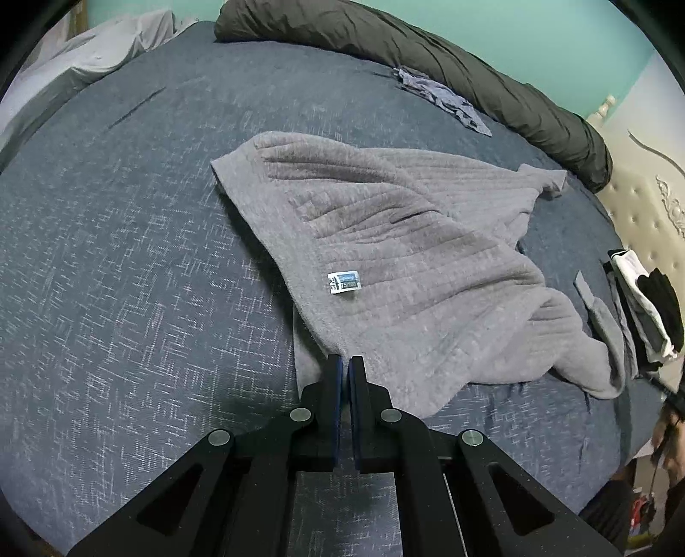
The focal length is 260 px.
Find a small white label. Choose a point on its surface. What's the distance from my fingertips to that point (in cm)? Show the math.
Where the fingertips would meet: pixel (342, 362), depth ≈ 13.1 cm
Small white label: pixel (343, 282), depth ≈ 20.1 cm
Ahead = object depth − fingertip depth = 20.1 − 13.1 = 7.0 cm
Right of the fingertips ≈ 0.1 cm
Down from the fingertips ≈ -4.3 cm
Total distance = √(ahead² + right² + down²) = √(7.0² + 0.1² + (-4.3)²) = 8.2 cm
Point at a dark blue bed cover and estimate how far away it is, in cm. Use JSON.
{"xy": [128, 266], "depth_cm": 16.7}
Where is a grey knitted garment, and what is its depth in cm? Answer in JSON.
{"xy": [407, 239], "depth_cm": 23.4}
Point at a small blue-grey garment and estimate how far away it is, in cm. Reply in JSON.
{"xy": [441, 97], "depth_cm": 55.1}
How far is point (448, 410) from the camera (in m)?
0.210
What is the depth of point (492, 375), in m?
0.226
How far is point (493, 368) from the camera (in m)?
0.227
